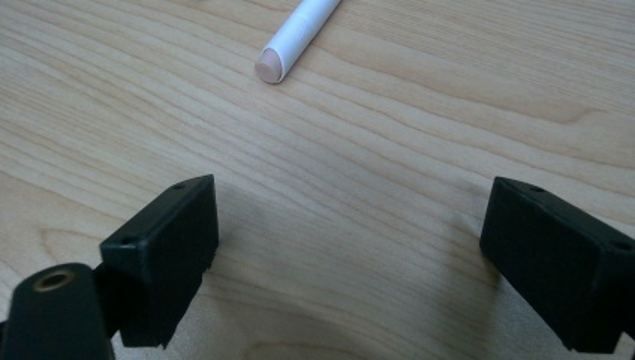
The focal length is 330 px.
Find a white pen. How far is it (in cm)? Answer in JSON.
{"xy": [289, 41], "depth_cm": 12.6}
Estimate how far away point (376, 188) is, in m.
0.110
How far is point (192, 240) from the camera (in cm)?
7.6
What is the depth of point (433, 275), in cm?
9.9
